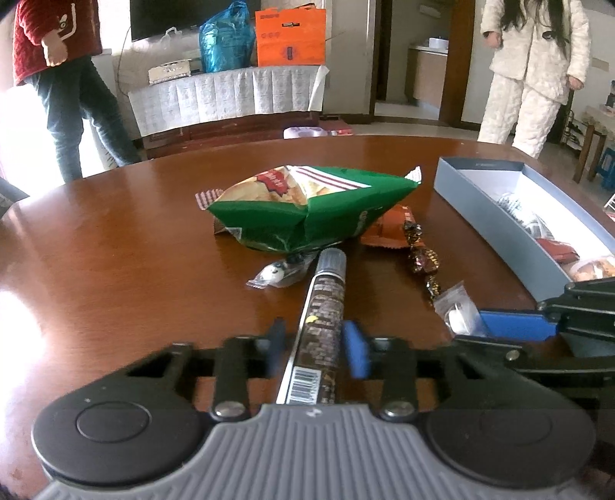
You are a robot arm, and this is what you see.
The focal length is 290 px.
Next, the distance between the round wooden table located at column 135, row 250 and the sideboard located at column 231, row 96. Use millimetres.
About 1587 mm.

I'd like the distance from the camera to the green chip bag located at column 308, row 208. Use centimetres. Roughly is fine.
About 17 cm.

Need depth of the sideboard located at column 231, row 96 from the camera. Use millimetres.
About 1470 mm.

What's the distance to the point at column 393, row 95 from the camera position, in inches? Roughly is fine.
About 129 in.

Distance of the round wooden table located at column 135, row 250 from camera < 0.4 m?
Yes.

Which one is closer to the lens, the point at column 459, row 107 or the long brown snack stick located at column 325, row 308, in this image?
The long brown snack stick located at column 325, row 308.

